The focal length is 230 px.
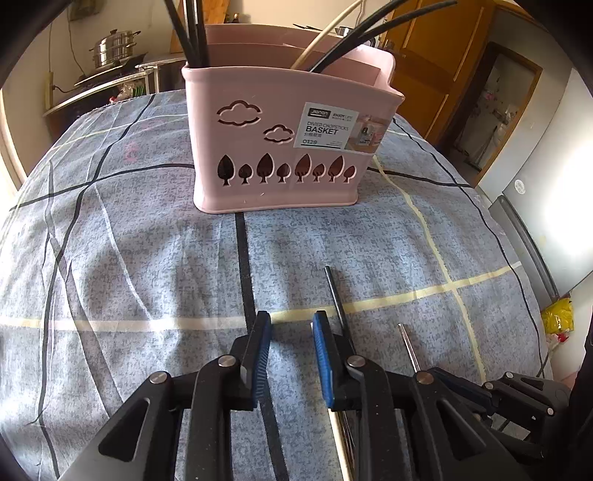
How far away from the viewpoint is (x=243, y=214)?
0.548 feet

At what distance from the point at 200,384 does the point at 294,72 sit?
14.9 centimetres

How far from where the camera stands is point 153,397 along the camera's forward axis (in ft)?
0.179

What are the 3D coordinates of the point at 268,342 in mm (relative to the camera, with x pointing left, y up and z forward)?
(12, -40, 104)

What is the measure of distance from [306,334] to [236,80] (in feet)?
0.483

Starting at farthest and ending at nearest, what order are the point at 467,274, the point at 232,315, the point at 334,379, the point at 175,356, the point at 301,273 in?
the point at 467,274
the point at 301,273
the point at 232,315
the point at 175,356
the point at 334,379

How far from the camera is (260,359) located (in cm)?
8.4

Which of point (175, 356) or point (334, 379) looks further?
point (175, 356)

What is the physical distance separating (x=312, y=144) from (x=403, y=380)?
5.73 inches

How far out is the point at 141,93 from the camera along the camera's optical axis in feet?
2.291

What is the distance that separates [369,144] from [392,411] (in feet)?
0.549

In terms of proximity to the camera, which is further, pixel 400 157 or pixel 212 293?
pixel 400 157

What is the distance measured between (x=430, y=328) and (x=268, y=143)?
0.172 m

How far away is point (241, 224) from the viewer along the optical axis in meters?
0.162

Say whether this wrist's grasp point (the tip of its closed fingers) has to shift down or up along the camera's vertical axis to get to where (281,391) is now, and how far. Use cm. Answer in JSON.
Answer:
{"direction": "down", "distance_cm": 3.6}

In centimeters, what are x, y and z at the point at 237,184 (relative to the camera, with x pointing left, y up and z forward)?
(4.1, 5.5, 15.6)

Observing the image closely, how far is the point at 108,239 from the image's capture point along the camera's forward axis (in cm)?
13.0

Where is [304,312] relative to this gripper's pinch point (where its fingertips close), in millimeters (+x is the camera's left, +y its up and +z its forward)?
(-6, 3, 4)

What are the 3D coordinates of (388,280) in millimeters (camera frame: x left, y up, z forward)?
(-70, -16, 159)

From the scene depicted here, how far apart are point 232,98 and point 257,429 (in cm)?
17.8

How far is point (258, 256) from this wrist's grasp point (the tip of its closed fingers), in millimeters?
47

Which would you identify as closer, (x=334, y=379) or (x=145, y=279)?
(x=334, y=379)

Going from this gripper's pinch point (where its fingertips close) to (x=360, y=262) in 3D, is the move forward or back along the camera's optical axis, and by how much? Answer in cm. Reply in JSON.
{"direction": "forward", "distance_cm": 3.3}

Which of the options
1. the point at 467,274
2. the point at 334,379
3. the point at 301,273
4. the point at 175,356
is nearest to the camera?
the point at 334,379

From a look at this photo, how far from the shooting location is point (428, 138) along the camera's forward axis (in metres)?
1.363

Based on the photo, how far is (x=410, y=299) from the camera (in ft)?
0.499

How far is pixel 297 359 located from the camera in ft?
0.387
